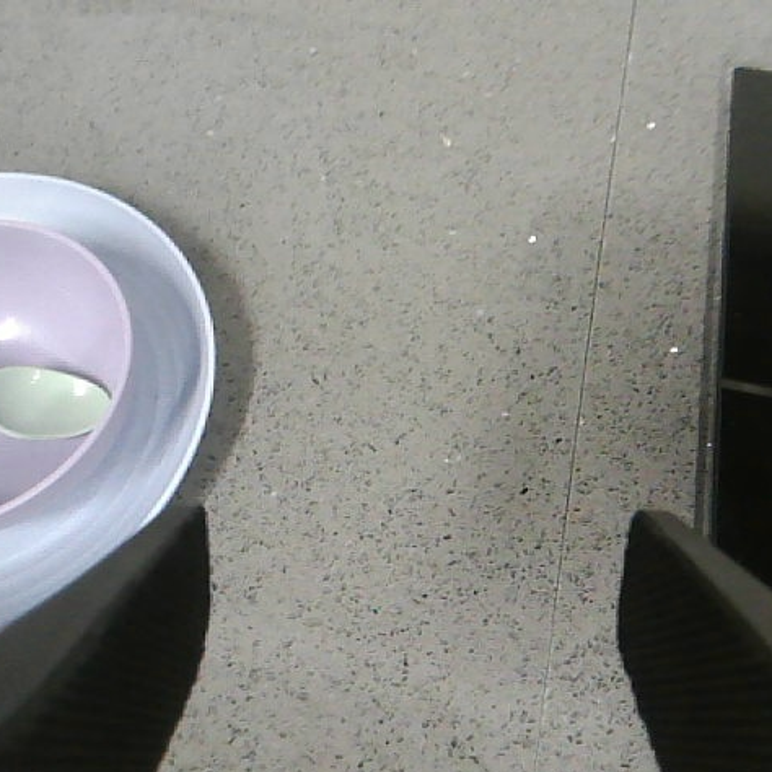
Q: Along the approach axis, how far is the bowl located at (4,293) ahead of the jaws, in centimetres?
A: 25.5cm.
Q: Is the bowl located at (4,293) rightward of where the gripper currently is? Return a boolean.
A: false
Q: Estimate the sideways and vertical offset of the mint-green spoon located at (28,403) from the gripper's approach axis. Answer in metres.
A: Move 0.166m to the left and 0.068m down.
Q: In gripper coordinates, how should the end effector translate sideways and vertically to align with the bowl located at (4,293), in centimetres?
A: It's 18.8cm to the left and 3.1cm down in the gripper's frame.
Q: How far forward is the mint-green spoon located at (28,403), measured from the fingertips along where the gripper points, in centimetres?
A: Still 21.6cm.
